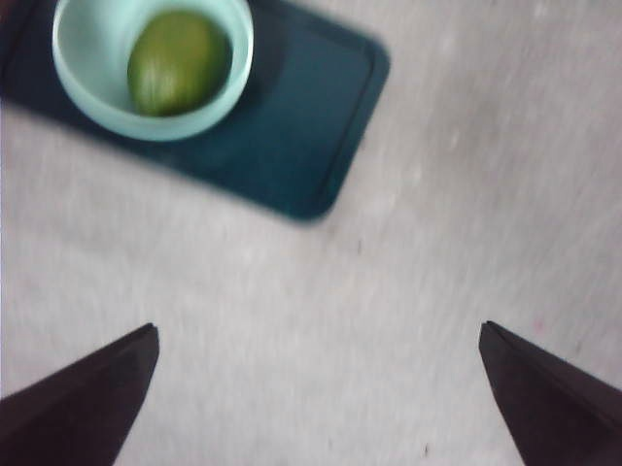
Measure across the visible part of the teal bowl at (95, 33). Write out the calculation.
Actual size: about 11.7 cm
Edge pixels: (56, 70), (249, 70)
Size in pixels = 249 - 56 = 193 px
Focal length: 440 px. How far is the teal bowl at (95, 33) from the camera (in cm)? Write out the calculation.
Depth = focal length * actual size / size in pixels = 440 * 11.7 / 193 = 26.7 cm
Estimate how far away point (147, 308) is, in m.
0.321
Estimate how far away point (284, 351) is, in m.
0.332
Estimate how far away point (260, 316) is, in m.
0.331
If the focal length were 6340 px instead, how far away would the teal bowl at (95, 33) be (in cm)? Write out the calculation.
Depth = focal length * actual size / size in pixels = 6340 * 11.7 / 193 = 384.3 cm
